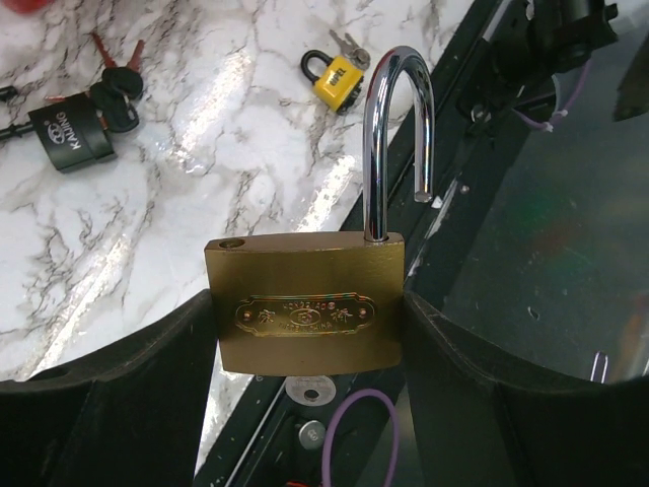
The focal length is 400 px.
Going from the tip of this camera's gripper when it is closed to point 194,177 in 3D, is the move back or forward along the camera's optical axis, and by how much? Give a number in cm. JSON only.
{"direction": "forward", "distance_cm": 23.5}

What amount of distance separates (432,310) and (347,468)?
0.382m

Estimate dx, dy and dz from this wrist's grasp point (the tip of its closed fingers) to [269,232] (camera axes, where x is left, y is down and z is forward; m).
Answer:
(0.053, -0.035, 0.260)

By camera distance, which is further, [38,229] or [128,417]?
[38,229]

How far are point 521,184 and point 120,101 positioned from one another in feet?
1.582

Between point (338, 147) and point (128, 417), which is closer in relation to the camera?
point (128, 417)

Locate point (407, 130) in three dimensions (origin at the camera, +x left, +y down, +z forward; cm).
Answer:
(-9.5, -14.0, 47.1)

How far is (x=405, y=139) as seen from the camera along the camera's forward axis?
1.545ft

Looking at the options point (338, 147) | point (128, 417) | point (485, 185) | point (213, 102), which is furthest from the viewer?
point (485, 185)

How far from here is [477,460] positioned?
0.070 m

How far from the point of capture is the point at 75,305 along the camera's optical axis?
1.134 feet

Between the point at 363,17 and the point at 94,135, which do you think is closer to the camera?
the point at 94,135

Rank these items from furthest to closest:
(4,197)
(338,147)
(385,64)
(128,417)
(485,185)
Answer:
(485,185) → (338,147) → (4,197) → (385,64) → (128,417)

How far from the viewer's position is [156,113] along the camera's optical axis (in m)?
0.373

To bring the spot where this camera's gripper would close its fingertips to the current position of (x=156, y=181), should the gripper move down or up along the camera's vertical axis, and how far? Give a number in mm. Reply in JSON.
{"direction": "up", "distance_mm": 82}

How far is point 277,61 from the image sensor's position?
0.417 meters

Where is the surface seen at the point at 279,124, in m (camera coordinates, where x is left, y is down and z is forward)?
(0.050, -0.130, 0.416)

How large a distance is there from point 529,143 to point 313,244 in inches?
20.20

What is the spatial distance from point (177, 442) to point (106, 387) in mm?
40

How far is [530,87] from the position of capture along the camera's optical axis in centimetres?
52.1

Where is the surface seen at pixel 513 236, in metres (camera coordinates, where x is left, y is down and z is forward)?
(-0.247, -0.015, 0.523)

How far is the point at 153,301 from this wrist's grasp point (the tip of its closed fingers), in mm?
271

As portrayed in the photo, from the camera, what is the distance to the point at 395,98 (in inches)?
18.35

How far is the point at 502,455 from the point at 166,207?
367 mm

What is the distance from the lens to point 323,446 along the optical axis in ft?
1.387

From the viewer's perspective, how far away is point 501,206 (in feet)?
1.697

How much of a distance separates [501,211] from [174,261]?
40.3 cm
